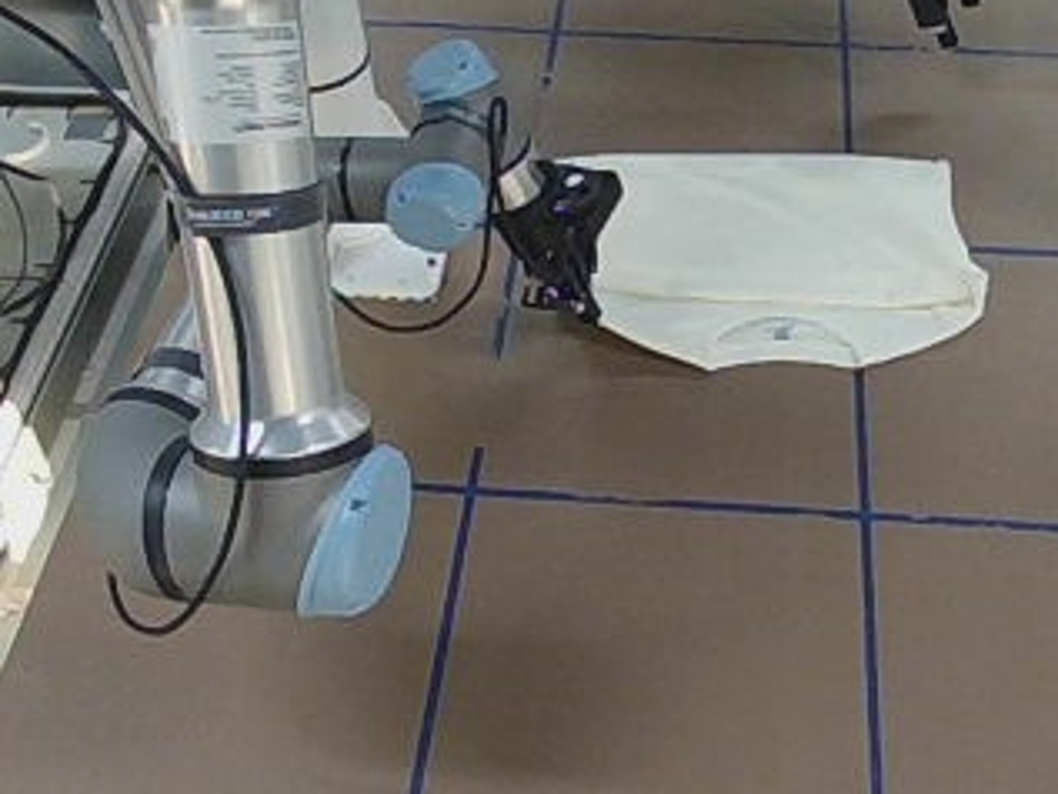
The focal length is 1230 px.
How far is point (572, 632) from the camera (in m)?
1.16
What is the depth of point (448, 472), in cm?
126.6
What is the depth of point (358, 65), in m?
1.28
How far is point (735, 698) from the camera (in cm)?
111.7
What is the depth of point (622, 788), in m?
1.06
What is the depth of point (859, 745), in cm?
109.1
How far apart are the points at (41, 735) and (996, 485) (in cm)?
93.8
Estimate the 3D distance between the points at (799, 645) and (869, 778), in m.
0.14
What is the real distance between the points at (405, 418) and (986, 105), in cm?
89.0
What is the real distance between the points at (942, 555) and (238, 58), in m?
0.80
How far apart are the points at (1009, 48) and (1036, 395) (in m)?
0.65
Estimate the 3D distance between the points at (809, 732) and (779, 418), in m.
0.36
